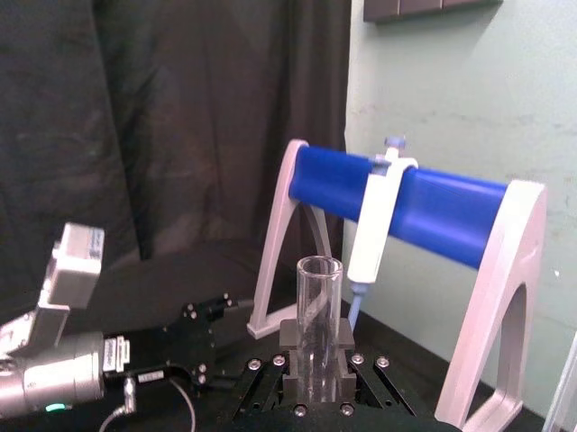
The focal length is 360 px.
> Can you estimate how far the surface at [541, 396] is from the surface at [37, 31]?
About 1.061m
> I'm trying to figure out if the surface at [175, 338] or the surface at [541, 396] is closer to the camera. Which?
The surface at [175, 338]
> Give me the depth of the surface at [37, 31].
About 0.527m
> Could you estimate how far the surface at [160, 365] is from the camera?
About 0.312m
